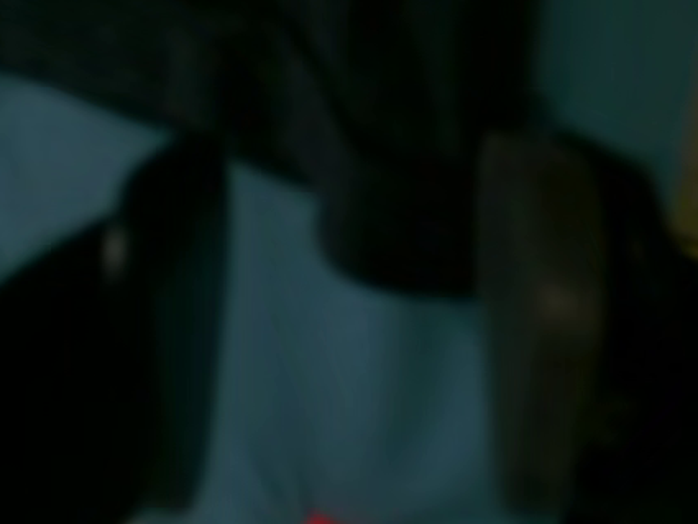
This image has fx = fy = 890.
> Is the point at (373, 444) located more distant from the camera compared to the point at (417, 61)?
yes
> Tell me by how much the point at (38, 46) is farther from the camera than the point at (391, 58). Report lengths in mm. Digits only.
63
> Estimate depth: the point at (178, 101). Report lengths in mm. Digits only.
183
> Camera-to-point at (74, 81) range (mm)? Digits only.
202
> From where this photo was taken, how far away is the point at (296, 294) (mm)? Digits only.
205
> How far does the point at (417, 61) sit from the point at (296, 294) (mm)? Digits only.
81
